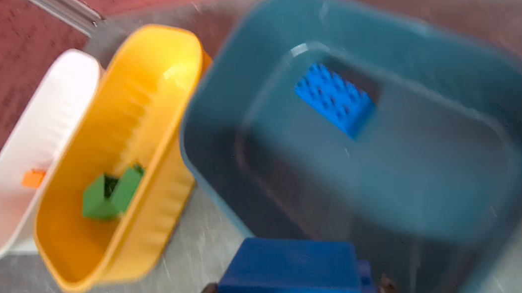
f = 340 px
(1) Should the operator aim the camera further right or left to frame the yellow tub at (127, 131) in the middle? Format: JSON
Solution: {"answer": "left"}
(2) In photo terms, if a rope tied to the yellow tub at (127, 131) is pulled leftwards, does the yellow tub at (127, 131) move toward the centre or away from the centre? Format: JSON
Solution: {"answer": "away from the centre"}
